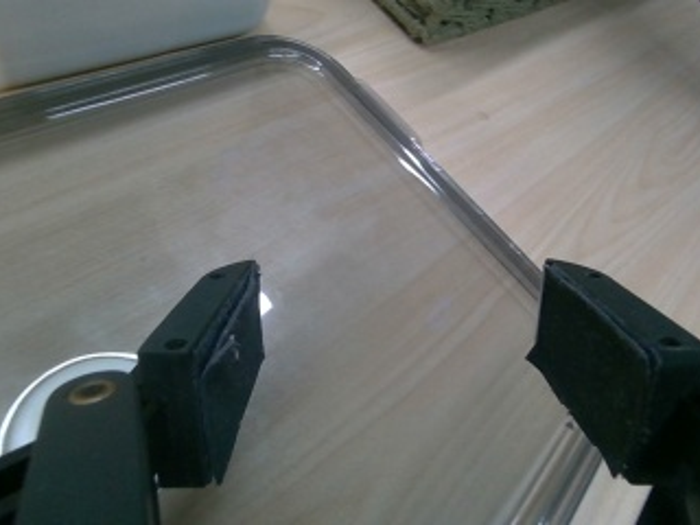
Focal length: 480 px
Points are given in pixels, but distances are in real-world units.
[request] Measure how far the spot at (230,134) and the spot at (204,44) are from each other. Roughly is fine. Spell it out.
[reply] Forty-four millimetres
[request] Need depth of the spot at (241,228) from the camera. Roughly is fine. Spell it out.
[reply] One hundred fifty-five millimetres
[request] what depth is the spot at (92,353) at
Roughly is fine. Spell it out.
[reply] One hundred twenty-three millimetres
[request] Is the spot at (204,44) more distant from the camera than 100 millimetres?
[reply] Yes
